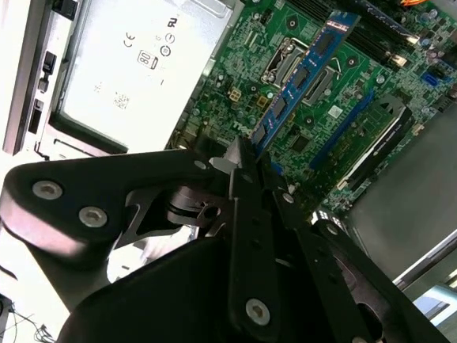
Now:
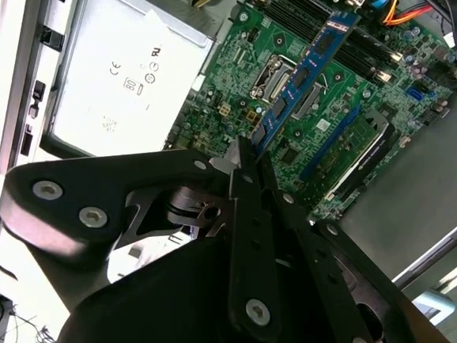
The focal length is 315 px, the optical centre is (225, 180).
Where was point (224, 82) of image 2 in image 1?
[235, 67]
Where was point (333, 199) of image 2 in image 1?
[343, 188]
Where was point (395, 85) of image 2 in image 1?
[410, 70]
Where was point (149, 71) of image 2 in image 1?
[164, 43]
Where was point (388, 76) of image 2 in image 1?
[404, 60]
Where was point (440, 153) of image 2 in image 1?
[456, 139]
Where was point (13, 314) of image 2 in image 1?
[13, 311]
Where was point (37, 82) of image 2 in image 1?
[47, 54]
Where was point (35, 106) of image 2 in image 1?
[44, 79]
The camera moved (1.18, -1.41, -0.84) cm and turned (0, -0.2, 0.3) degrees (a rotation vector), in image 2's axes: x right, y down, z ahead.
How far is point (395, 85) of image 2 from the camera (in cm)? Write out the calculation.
In image 1: (410, 70)
Lens distortion: small
Corrected for the turn = (410, 70) rotated by (0, 0.2, -0.3) degrees = (411, 69)
Disparity in x = 411 - 395 = 16 px
Pixels from centre = 411 - 225 = 186 px
Depth = (focal length × move right - pixels from centre × move ahead) / disparity = (315 × 1.18 - 186 × (-0.84)) / 16 = (371.7 - (-156.24)) / 16 = 527.94 / 16 = 33.0 cm
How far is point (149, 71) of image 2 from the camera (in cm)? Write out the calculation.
In image 1: (164, 43)
Lens distortion: small
Corrected for the turn = (164, 43) rotated by (0, 0.2, -0.3) degrees = (164, 43)
Disparity in y = 43 - 71 = -28 px
Pixels from centre = 43 - 180 = -137 px
Depth = (focal length × move down - pixels from centre × move ahead) / disparity = (315 × (-1.41) - (-137) × (-0.84)) / (-28) = (-444.15 - 115.08) / (-28) = -559.23 / (-28) = 20.0 cm
